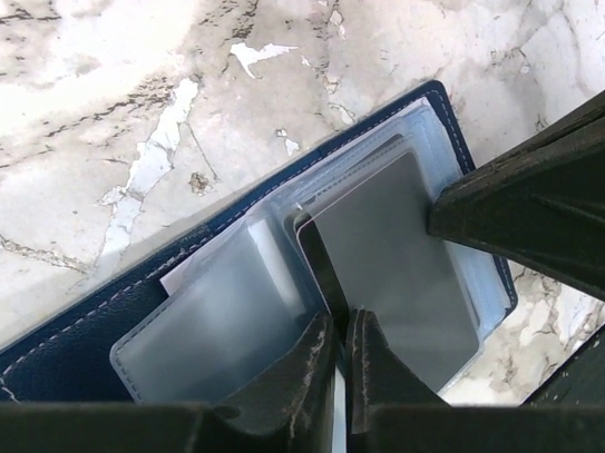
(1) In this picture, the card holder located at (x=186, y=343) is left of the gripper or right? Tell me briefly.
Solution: Left!
